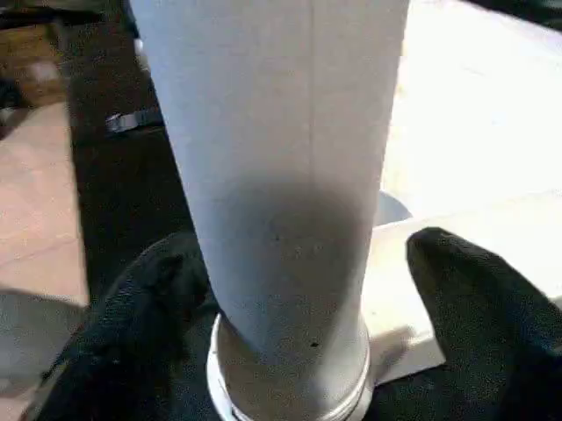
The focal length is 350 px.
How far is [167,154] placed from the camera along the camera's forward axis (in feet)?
0.934

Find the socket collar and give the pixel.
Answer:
(289, 396)

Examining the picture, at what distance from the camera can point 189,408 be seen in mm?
145

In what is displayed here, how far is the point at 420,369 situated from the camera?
0.157 metres
